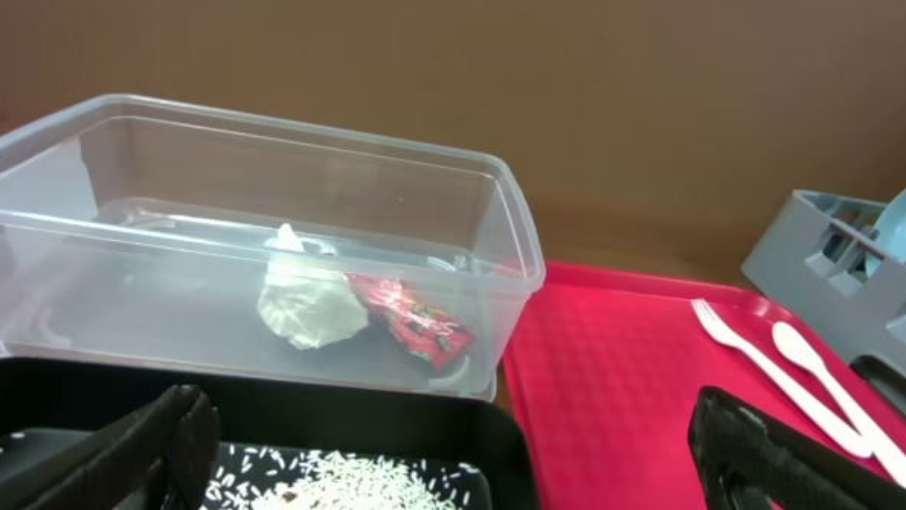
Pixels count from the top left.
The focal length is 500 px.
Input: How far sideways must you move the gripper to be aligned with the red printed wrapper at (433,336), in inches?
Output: left: 0.5
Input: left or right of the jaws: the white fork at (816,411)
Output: right
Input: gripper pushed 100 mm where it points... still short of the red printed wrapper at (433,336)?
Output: Yes.
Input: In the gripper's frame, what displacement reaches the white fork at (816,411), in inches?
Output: right: 10.4, down: 7.8 and forward: 7.7
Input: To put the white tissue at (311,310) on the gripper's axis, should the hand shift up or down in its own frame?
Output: down
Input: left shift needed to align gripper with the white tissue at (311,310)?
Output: Yes.
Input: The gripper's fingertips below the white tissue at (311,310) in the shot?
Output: Yes.
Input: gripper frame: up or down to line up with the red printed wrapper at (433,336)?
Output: down
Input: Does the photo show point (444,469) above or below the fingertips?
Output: Below.
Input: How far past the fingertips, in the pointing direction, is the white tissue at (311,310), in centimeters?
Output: 15.2
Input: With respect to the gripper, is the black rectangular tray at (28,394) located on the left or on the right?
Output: left
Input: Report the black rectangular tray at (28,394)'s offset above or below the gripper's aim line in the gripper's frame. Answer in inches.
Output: down: 4.0
